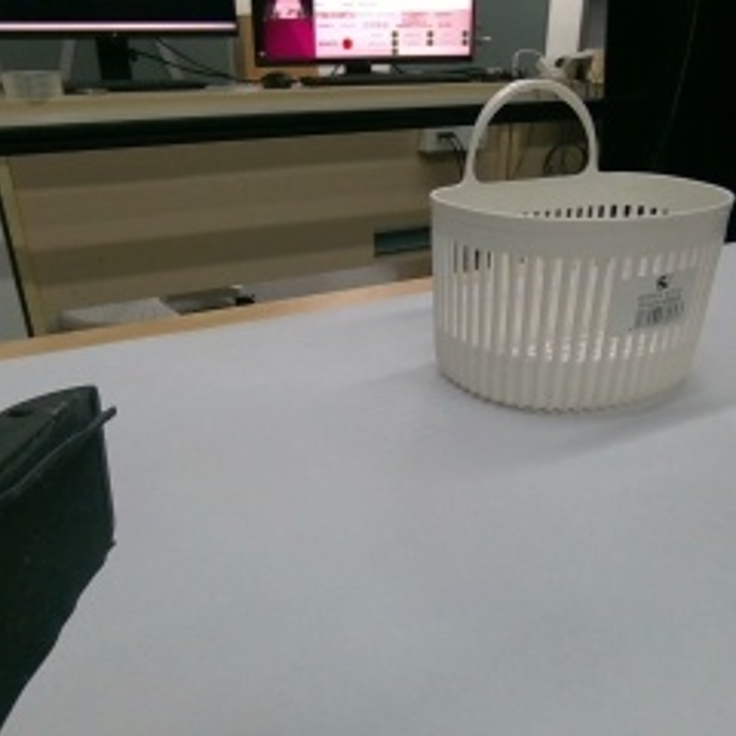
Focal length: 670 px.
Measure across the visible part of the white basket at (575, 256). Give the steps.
Actual span ≈ 14.3 cm
Edge pixels: (433, 219), (709, 290)
Apparent span = √((709 − 433)² + (290 − 219)²) = 285 px
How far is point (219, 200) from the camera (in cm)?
146.4
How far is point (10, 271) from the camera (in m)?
1.317
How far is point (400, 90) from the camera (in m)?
1.550
